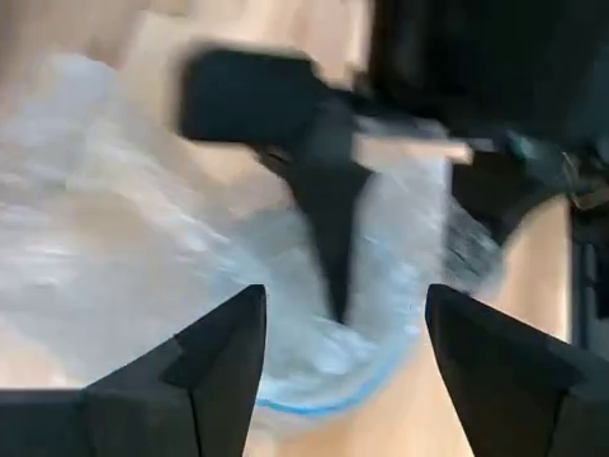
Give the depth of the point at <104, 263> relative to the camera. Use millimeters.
around 274 millimeters
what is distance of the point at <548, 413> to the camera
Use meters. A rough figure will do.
around 0.06 meters
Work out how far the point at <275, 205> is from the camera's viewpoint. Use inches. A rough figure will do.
around 12 inches
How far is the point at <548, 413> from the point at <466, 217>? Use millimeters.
around 147 millimeters
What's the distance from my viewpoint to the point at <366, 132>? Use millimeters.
around 157 millimeters
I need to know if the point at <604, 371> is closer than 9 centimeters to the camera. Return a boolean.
true
